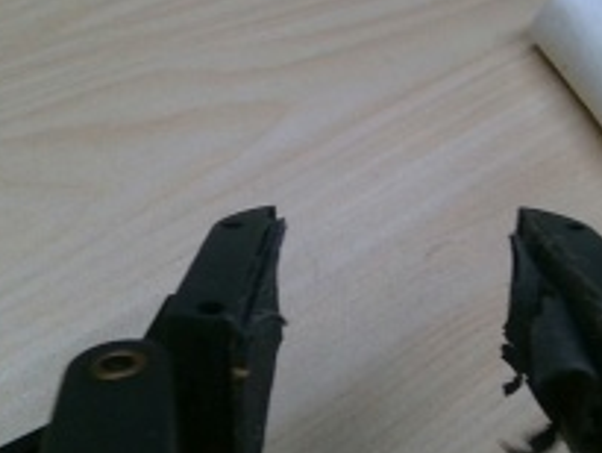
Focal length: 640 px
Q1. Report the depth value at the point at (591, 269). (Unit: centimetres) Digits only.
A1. 8.0

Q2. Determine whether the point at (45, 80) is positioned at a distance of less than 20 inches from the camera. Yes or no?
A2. Yes

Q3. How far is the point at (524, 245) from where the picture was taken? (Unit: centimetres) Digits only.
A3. 9.9

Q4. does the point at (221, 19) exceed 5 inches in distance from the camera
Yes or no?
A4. Yes

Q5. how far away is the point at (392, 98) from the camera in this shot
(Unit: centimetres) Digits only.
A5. 18.6

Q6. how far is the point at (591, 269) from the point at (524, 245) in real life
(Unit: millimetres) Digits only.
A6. 20

